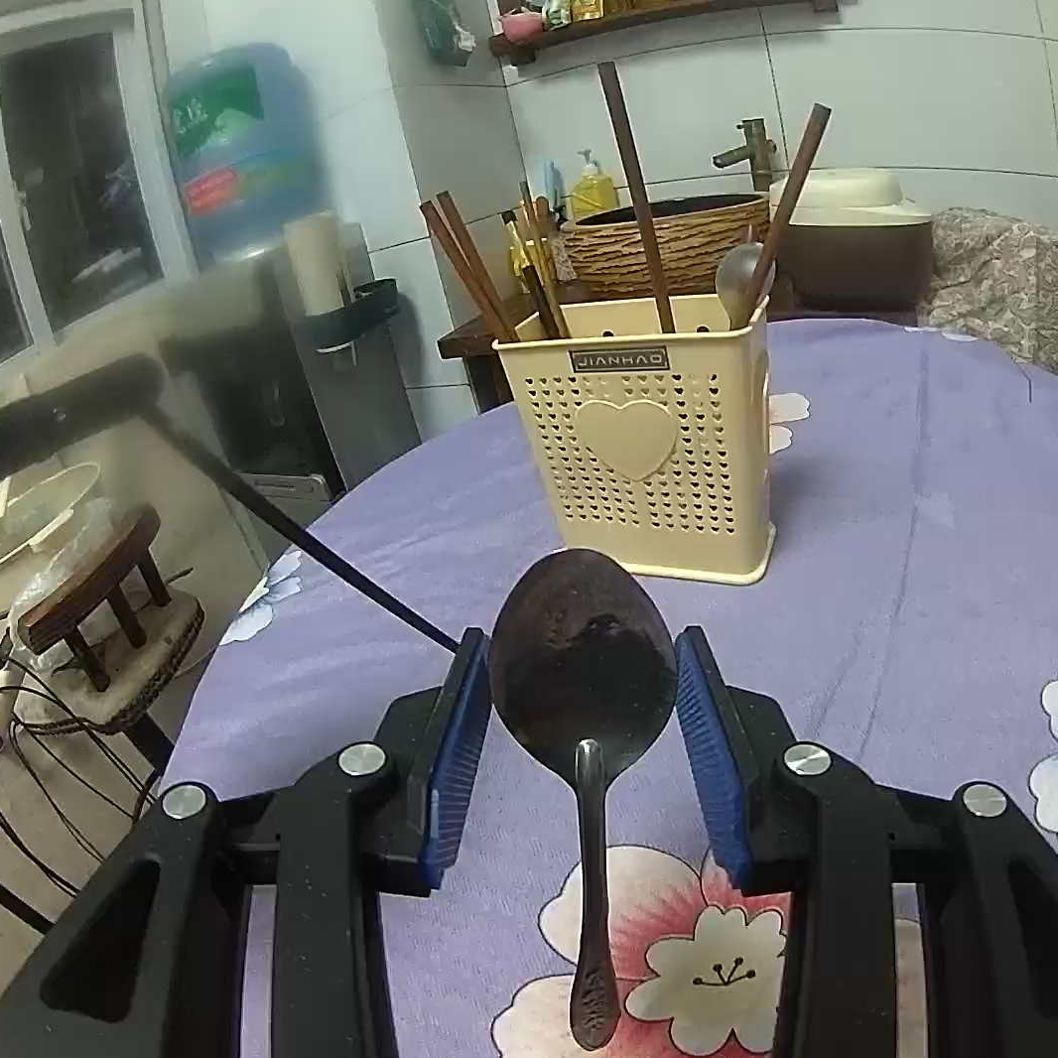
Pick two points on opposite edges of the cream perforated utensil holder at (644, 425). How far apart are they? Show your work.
True size ~ 13.5 cm
Edge pixels: (530, 444), (766, 437)
Apparent size = sqrt((766 - 530)**2 + (444 - 437)**2) = 236 px
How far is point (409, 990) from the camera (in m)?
0.175
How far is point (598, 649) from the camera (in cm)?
12.0
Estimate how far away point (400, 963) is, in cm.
18.7
